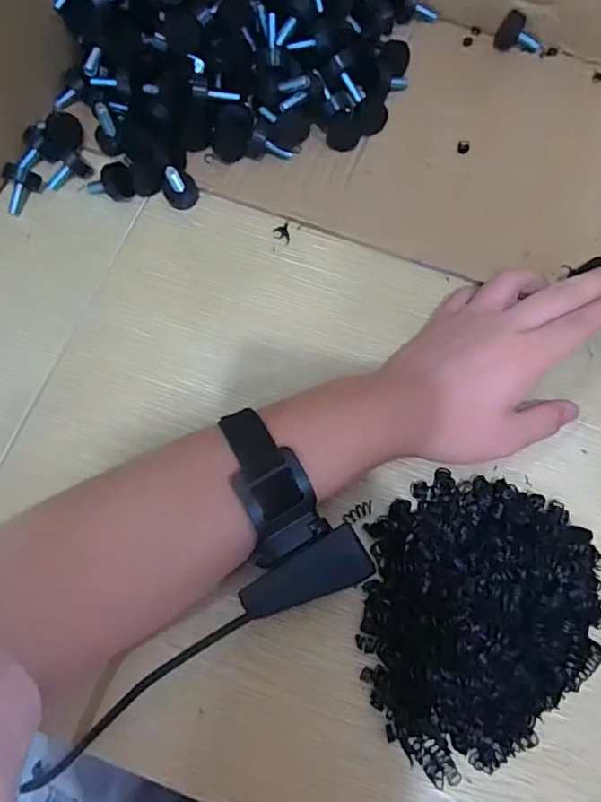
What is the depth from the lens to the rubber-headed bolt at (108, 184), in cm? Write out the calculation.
Edges: (86, 189), (135, 189)
Real size across the line of sight ≈ 3.5 cm
Size in the image = 135 − 86 = 49 px
Focal length ≈ 520 px
Distance = focal length × real size / size in the image = 520 × 3.5 / 49 = 37.1 cm
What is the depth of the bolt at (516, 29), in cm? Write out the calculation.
Edges: (493, 45), (542, 45)
Real size across the line of sight ≈ 4.0 cm
Size in the image = 542 − 493 = 49 px
Distance = focal length × real size / size in the image = 520 × 4.0 / 49 = 42.4 cm
